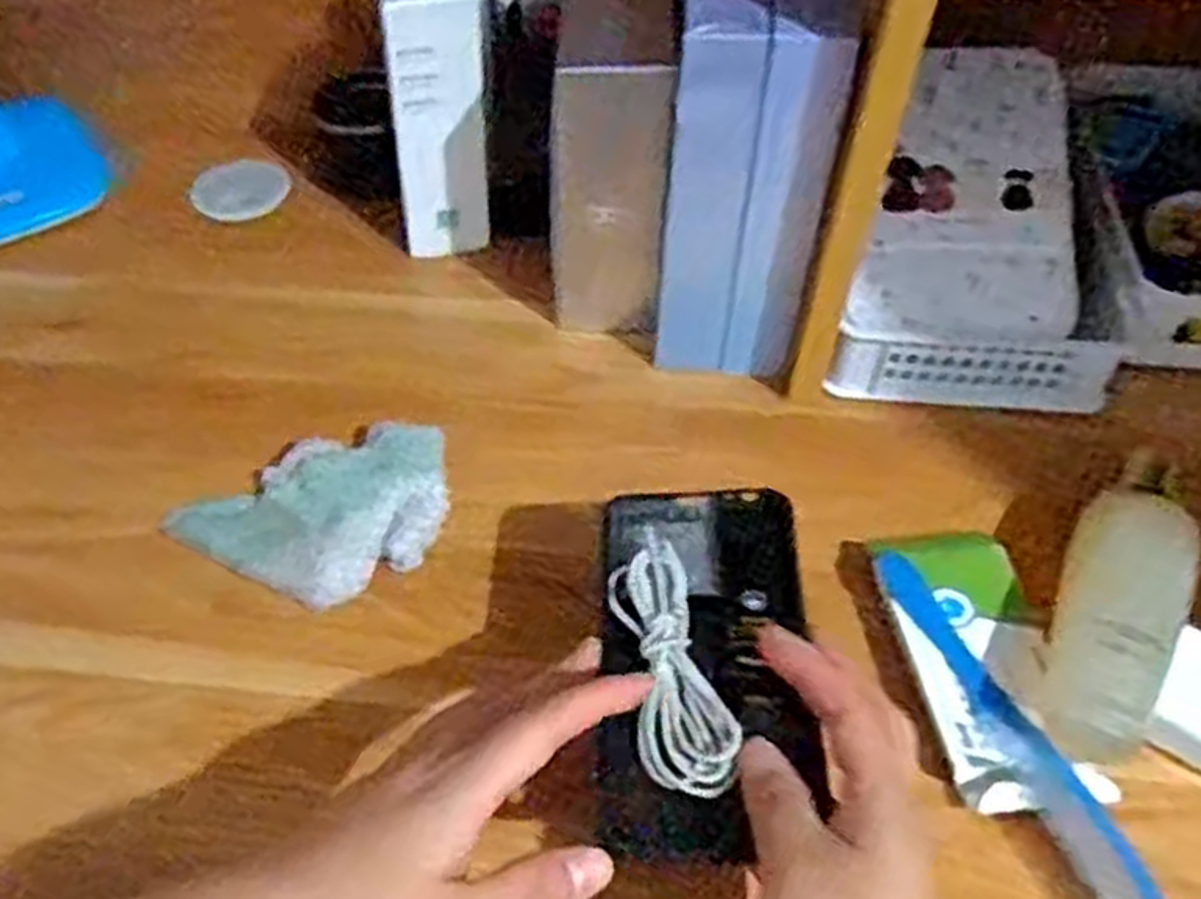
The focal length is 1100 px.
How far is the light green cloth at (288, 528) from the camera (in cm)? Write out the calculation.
Endpoints: (196, 553), (441, 431)
Actual size ~ 13.6 cm
Apparent size = sqrt((441 - 196)**2 + (553 - 431)**2) = 274 px
Distance = focal length * actual size / apparent size = 1100 * 13.6 / 274 = 54.6 cm
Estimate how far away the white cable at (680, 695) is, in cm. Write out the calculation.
Endpoints: (634, 552), (721, 797)
Actual size ~ 9.9 cm
Apparent size = sqrt((721 - 634)**2 + (797 - 552)**2) = 260 px
Distance = focal length * actual size / apparent size = 1100 * 9.9 / 260 = 41.9 cm
